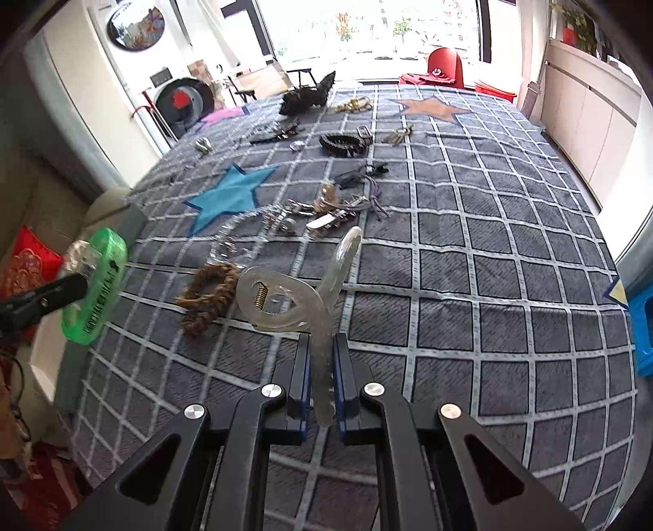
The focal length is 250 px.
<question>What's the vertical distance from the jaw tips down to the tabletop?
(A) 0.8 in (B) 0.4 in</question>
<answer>A</answer>
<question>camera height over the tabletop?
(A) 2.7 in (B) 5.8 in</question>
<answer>B</answer>
